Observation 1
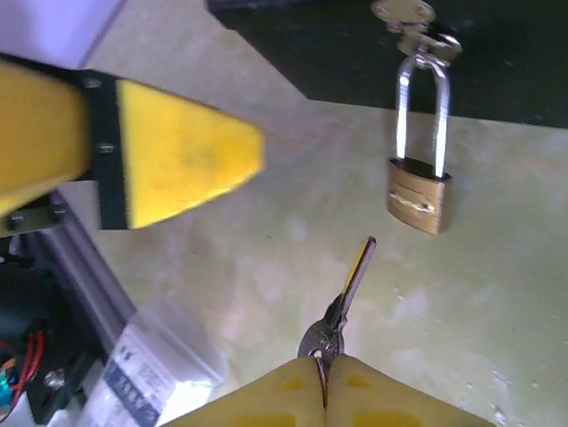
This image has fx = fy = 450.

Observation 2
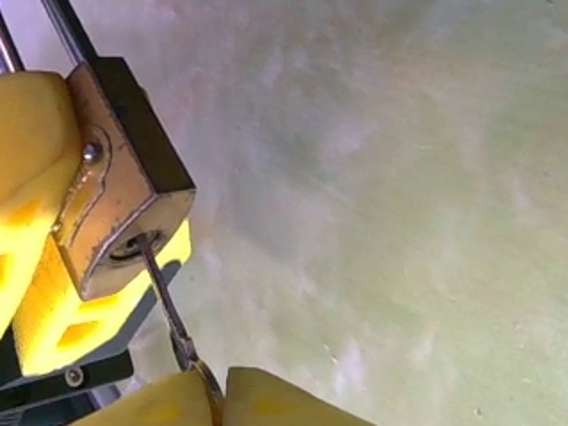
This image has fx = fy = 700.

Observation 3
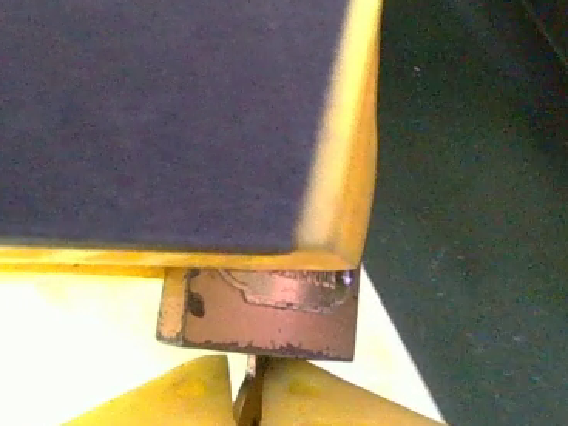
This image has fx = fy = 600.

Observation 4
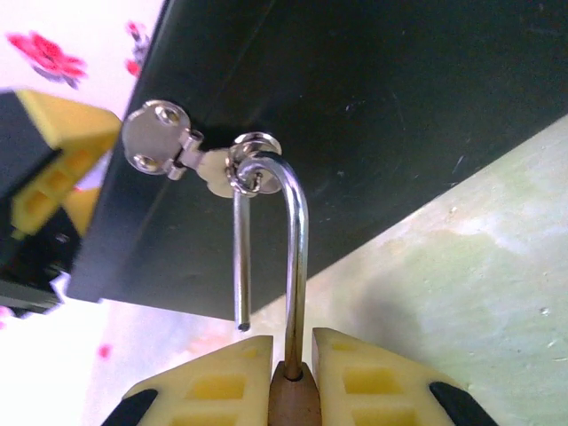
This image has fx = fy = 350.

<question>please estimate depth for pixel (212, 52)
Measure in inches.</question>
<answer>2.4 in</answer>
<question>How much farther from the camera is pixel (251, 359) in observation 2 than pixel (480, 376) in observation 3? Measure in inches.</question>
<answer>3.5 in</answer>
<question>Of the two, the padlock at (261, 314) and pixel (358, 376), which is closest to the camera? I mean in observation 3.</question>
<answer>The padlock at (261, 314)</answer>
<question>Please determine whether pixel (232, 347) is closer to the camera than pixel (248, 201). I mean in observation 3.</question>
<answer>No</answer>
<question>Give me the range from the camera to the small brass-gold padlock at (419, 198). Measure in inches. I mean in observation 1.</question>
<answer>7.3 in</answer>
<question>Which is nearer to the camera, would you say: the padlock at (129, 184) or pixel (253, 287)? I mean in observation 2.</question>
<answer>The padlock at (129, 184)</answer>
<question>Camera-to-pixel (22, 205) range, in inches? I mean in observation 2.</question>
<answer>3.8 in</answer>
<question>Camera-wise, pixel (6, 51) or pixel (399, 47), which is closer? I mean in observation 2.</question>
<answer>Pixel (6, 51)</answer>
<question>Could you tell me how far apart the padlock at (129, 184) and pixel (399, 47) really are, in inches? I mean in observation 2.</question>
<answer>3.2 in</answer>
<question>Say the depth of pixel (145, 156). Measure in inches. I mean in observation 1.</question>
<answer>6.7 in</answer>
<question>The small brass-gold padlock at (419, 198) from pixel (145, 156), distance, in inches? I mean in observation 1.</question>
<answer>4.3 in</answer>
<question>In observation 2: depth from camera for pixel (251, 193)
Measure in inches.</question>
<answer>8.6 in</answer>
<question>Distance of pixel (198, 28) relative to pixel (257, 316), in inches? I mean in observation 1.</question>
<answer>11.4 in</answer>
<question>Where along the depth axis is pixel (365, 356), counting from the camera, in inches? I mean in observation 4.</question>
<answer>2.9 in</answer>
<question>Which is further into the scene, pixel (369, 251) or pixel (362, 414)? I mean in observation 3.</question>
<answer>Pixel (369, 251)</answer>
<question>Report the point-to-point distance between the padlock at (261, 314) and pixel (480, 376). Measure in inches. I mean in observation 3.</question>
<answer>3.2 in</answer>
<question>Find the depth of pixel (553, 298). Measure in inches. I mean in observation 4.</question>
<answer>2.8 in</answer>
